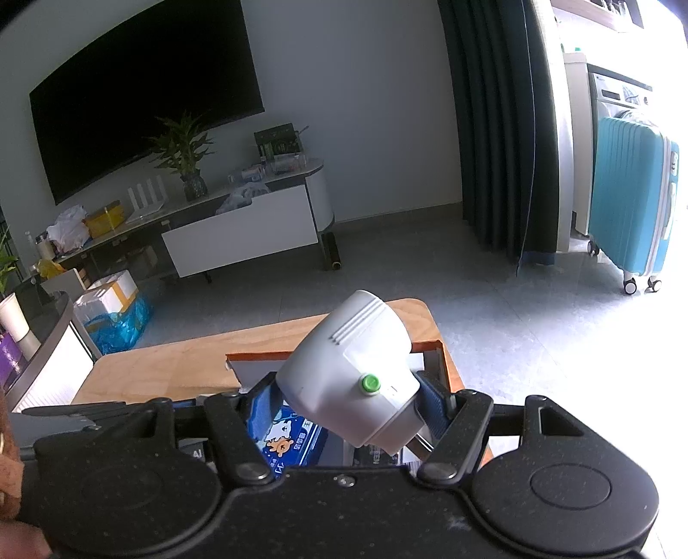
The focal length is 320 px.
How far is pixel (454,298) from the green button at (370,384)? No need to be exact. Estimated: 961 millimetres.
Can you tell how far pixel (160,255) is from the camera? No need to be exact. 1380 millimetres or so.
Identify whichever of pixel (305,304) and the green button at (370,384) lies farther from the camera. It would be pixel (305,304).
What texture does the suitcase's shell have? Vertical ridges
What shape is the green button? The green button is round.
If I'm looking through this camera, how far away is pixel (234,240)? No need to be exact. Close to 1105 millimetres.
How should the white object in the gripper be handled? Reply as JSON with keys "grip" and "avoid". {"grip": "hold the white body firmly but gently from both sides", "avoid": "pressing the green button or squeezing too hard"}
